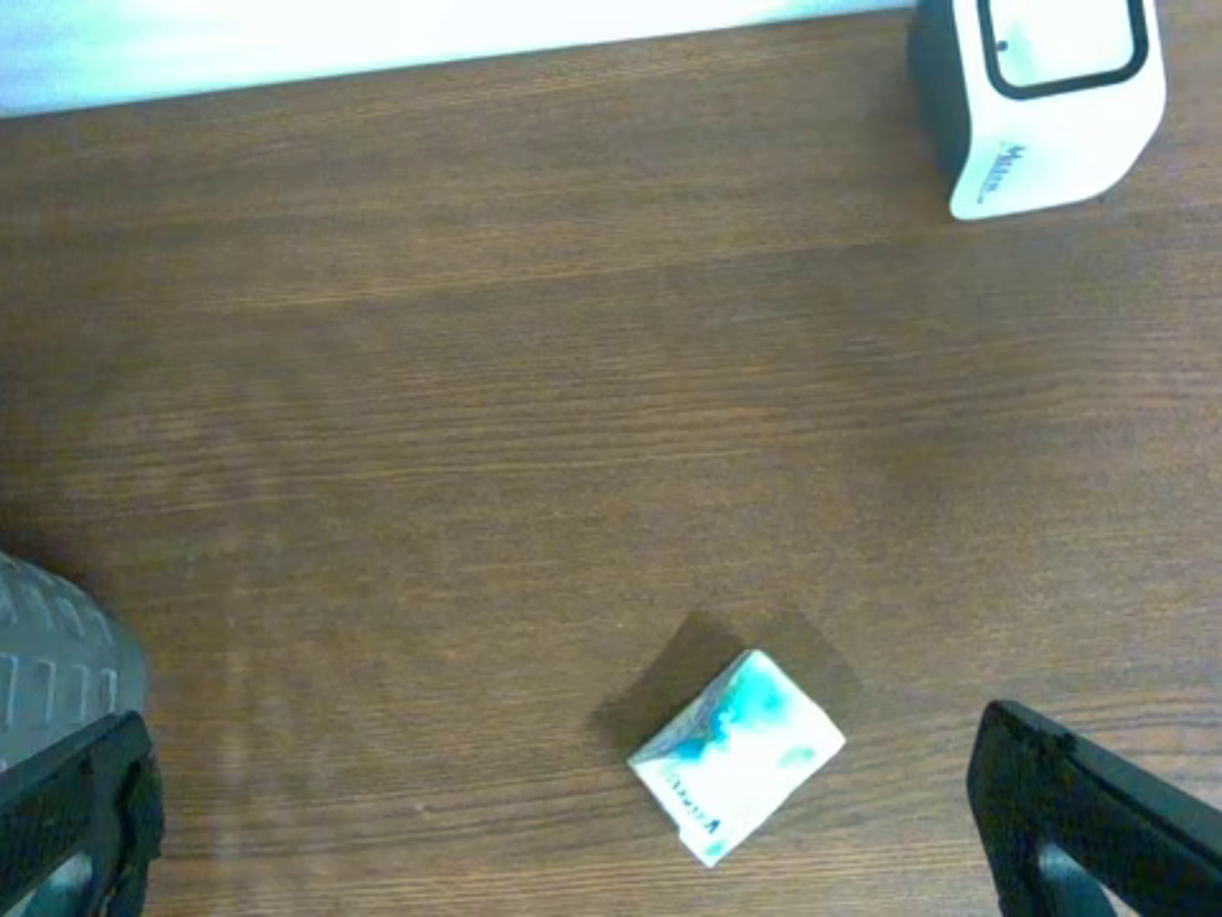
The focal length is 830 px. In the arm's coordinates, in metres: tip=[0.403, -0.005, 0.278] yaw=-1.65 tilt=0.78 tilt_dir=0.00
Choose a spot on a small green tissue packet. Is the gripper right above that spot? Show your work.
Small green tissue packet: pixel (752, 737)
Spot straight below the gripper: (615, 738)
Offset right in the image ≈ 0.056 m
Offset up in the image ≈ 0.001 m
Image right, in the arm's axes = (cos(yaw), sin(yaw)) = (cos(-1.65), sin(-1.65)) = (-0.079, -0.997)
Image up, in the arm's axes = (-sin(yaw), cos(yaw)) = (0.997, -0.079)
Move = offset right * image right + offset up * image up = 0.056 * (-0.079, -0.997) + 0.001 * (0.997, -0.079) = (-0.003, -0.056) m
Target = tip + move = (0.403, -0.005) + (-0.003, -0.056) = (0.400, -0.061) m
Distance to move = sqrt((-0.003)^2 + (-0.056)^2) = 0.056 m
Lined up (within 0.02 m)? 0.056 >= 0.02, so no
